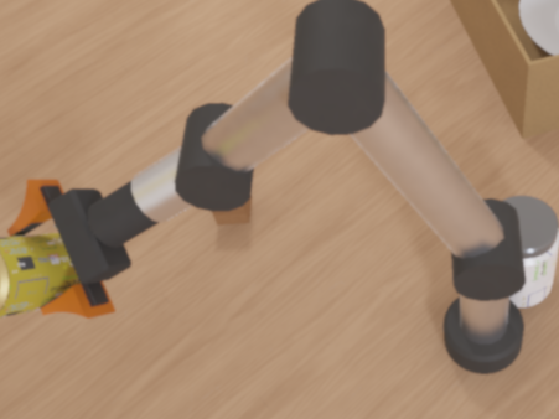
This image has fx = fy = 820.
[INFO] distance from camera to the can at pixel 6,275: 678 millimeters
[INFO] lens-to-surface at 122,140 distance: 1041 millimeters
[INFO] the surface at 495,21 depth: 913 millimeters
